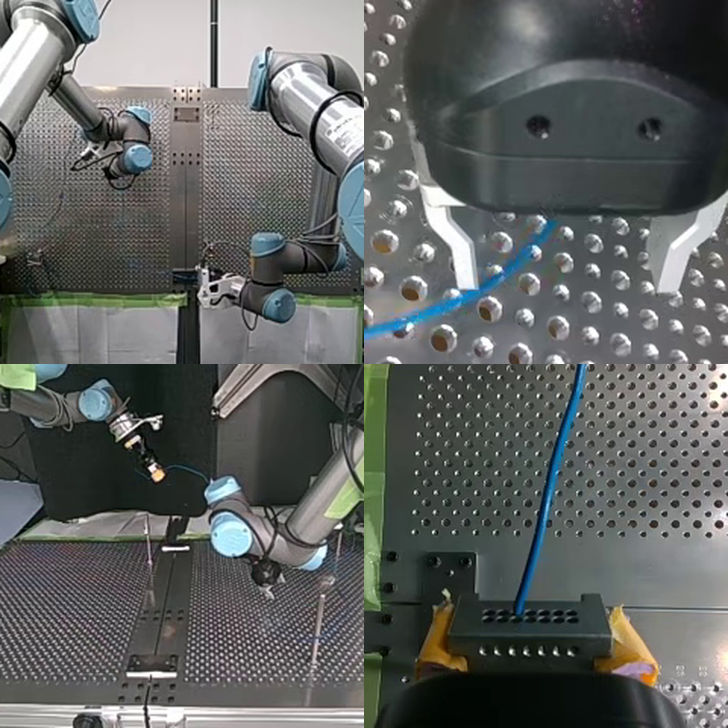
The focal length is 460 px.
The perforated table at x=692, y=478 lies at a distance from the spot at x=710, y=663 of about 17.4 cm.
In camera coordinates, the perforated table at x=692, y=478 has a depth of 44.9 cm.
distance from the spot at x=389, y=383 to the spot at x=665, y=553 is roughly 32.4 cm
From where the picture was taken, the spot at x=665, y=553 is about 43.7 cm away.
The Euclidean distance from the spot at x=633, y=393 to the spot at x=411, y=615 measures 30.7 cm.
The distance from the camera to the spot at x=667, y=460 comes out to 45.3 cm.
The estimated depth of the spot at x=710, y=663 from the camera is 41.8 cm.
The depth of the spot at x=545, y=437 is 45.6 cm.
